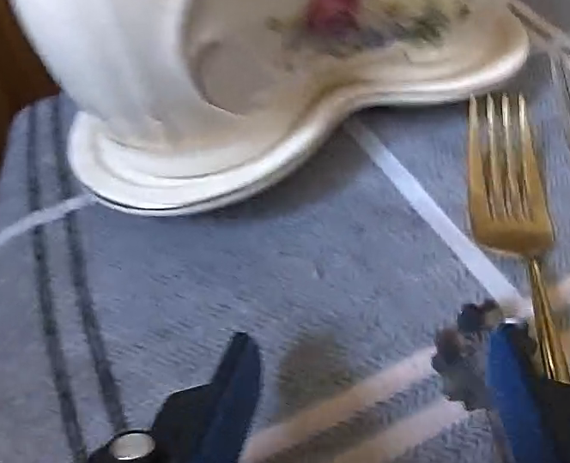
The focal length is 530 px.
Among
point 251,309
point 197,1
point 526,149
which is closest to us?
point 197,1

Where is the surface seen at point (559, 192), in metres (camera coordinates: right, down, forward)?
(0.095, -0.013, 0.166)

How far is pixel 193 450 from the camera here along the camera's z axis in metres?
0.080

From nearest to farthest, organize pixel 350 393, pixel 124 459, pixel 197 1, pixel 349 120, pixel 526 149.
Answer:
pixel 124 459, pixel 197 1, pixel 350 393, pixel 526 149, pixel 349 120

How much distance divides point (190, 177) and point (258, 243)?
1.20 inches

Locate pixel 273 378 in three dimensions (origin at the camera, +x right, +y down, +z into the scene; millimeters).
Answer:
(-4, 40, 139)

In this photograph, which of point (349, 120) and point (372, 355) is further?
point (349, 120)

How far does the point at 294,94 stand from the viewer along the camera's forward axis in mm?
160

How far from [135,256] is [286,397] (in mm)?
73

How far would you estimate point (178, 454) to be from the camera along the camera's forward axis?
0.259ft

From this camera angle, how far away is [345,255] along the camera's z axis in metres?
0.162

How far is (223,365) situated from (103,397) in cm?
5.9

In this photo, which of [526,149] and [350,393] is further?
[526,149]

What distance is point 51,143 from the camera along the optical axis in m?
0.224

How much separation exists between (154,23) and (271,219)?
0.080 metres

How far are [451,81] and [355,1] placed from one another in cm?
5.2

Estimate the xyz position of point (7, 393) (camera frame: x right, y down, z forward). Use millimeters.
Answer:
(-90, 51, 146)

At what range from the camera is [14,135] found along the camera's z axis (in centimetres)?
23.8

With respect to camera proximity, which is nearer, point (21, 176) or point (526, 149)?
point (526, 149)

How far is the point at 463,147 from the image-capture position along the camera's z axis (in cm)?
18.6

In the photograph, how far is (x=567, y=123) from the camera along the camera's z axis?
18.6 centimetres

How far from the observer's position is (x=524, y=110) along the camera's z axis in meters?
0.192

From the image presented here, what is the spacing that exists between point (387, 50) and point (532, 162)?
0.066 m
